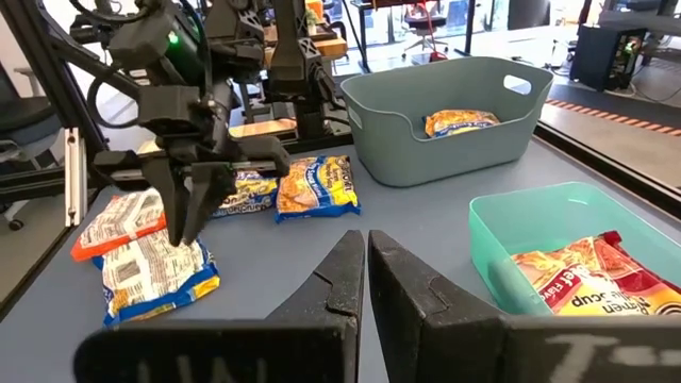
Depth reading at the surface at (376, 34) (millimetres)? 4492
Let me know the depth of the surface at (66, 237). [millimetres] 465
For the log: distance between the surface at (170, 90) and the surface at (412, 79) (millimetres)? 397
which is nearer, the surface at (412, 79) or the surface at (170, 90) surface at (170, 90)
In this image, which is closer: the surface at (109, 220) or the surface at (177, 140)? surface at (177, 140)
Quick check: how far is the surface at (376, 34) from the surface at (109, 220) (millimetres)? 4619
